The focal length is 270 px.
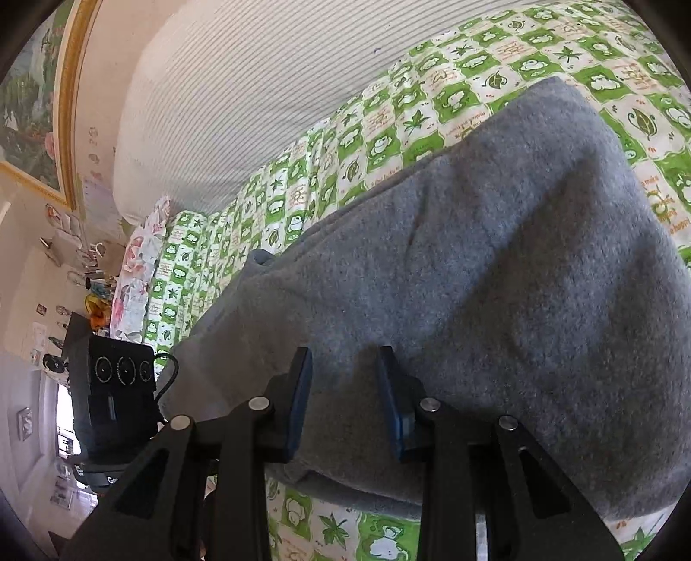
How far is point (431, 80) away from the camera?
0.18 metres

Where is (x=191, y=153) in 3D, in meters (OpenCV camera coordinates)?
(-0.329, -0.284, 0.455)

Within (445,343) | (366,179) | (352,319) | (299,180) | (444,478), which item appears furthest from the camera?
(299,180)

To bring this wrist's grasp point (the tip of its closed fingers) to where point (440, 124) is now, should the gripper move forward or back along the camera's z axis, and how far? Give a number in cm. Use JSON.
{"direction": "forward", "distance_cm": 3.2}

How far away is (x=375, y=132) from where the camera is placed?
8.62 inches

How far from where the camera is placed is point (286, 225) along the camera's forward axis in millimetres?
318

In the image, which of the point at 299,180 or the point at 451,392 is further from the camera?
the point at 299,180

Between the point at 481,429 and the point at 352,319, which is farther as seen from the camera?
the point at 352,319

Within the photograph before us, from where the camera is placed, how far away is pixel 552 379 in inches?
2.38

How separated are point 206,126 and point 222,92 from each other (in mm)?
86

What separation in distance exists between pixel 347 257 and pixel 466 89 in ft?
0.55

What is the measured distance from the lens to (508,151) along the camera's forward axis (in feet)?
0.27

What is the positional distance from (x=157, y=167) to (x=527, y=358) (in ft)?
2.38

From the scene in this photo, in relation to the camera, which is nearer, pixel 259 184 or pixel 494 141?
pixel 494 141

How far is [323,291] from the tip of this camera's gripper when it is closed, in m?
0.04

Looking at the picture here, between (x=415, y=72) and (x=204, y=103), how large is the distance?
378 millimetres

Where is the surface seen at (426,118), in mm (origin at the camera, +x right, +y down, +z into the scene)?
(66, -132, 173)

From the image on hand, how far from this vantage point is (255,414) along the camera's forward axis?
0.07 meters

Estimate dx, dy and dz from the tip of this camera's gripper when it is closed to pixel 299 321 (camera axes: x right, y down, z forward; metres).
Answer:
(-0.025, -0.017, 0.012)

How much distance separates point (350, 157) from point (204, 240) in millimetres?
421

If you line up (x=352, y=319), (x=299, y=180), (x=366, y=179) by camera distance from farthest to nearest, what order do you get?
(x=299, y=180)
(x=366, y=179)
(x=352, y=319)

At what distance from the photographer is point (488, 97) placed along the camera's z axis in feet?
0.43

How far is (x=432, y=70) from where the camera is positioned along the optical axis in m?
0.18

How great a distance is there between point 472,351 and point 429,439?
0.04 m

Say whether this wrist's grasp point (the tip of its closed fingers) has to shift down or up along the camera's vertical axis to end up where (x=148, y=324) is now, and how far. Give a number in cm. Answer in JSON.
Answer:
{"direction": "down", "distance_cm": 5.0}

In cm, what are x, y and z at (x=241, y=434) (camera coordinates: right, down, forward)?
(-2.9, 4.2, 6.2)

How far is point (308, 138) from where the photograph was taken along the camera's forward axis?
0.35m
